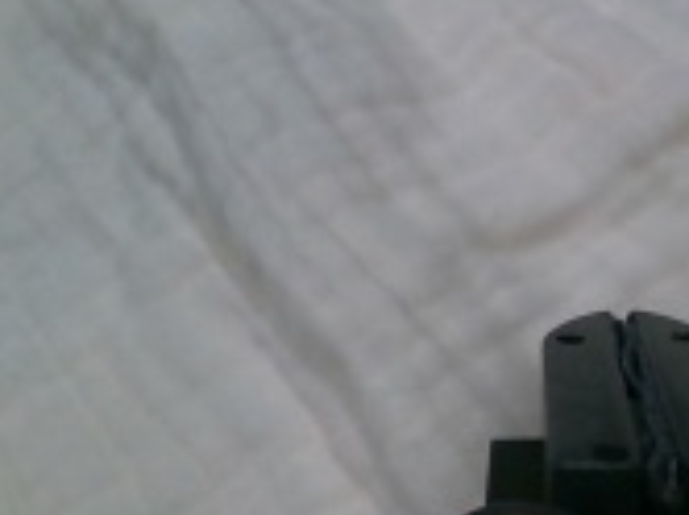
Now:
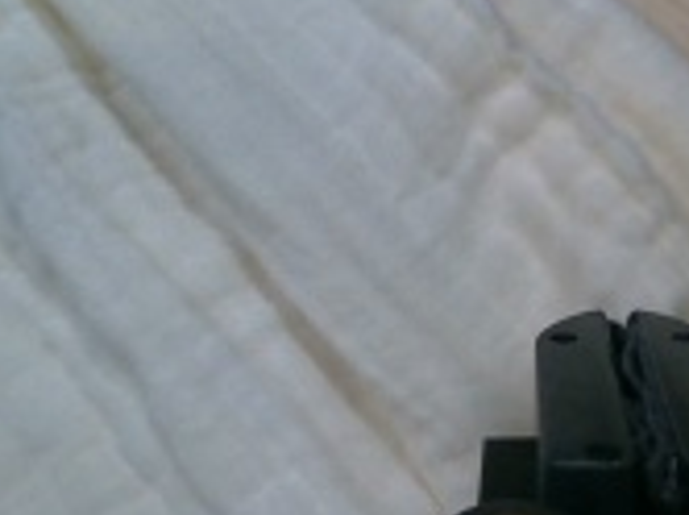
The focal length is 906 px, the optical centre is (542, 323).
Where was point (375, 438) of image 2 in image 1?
hidden
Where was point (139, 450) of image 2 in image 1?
[355, 452]
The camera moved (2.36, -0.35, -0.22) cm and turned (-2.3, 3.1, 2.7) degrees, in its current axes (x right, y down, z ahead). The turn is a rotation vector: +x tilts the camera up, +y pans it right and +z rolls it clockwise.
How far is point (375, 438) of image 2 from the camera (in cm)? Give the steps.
In image 1: hidden, so can't triangulate
Depth by eye ~ 10.0 cm
